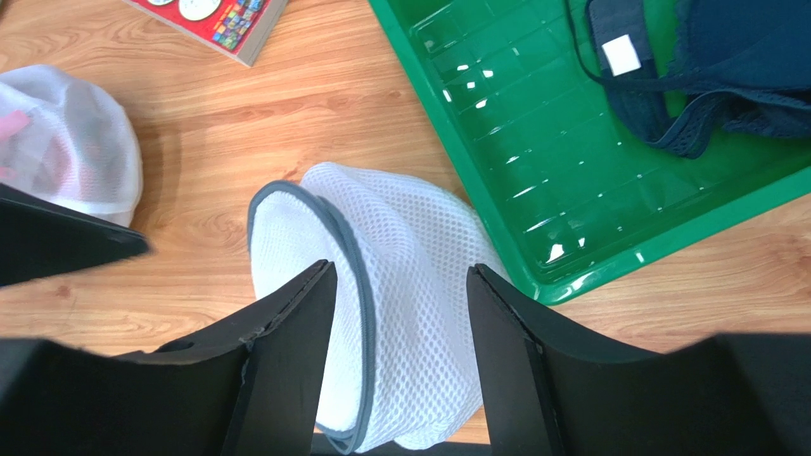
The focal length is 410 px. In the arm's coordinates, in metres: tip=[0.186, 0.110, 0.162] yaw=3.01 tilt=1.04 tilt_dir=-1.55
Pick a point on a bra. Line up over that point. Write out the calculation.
Bra: pixel (732, 57)
Where the gripper would land: (433, 277)
Error right in the image ≈ 0.166 m
Error up in the image ≈ 0.122 m
Image right, in the arm's axes = (cos(yaw), sin(yaw)) = (cos(3.01), sin(3.01)) = (-0.991, 0.131)
Image up, in the arm's axes = (-sin(yaw), cos(yaw)) = (-0.131, -0.991)
Move = error right × image right + error up × image up = 0.166 × (-0.991, 0.131) + 0.122 × (-0.131, -0.991) = (-0.180, -0.099) m
New position = tip + move = (0.186, 0.110) + (-0.180, -0.099) = (0.006, 0.011) m
Distance to move = √((-0.180)² + (-0.099)²) = 0.205 m
Lined up before moving (within 0.02 m)? 0.205 ≥ 0.02, so no
